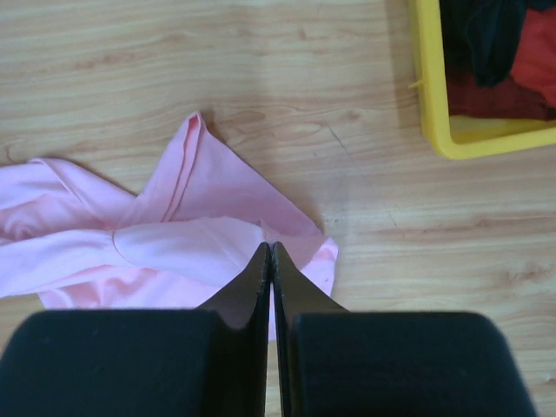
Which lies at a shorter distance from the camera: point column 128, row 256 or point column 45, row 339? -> Point column 45, row 339
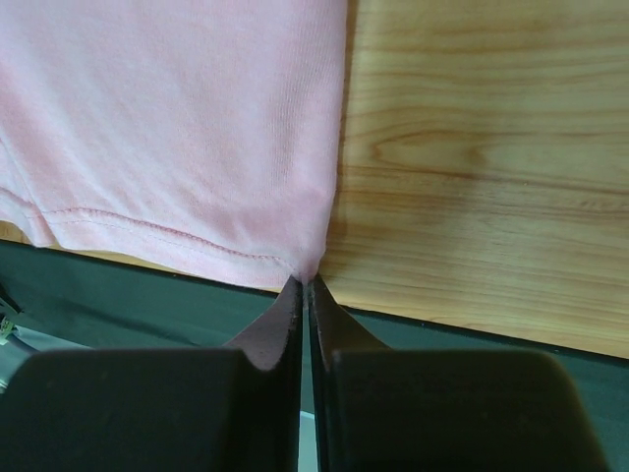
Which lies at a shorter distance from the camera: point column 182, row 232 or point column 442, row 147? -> Point column 442, row 147
